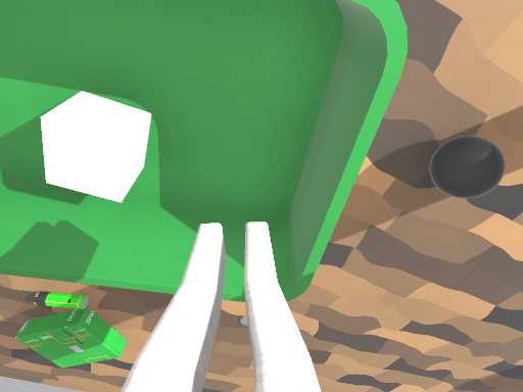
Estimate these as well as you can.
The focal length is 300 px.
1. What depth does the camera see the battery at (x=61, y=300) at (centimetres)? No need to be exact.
32 centimeters
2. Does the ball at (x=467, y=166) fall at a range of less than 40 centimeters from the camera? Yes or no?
yes
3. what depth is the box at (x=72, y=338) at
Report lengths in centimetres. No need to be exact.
34 centimeters
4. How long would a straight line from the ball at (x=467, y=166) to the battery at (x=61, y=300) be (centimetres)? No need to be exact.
39 centimeters
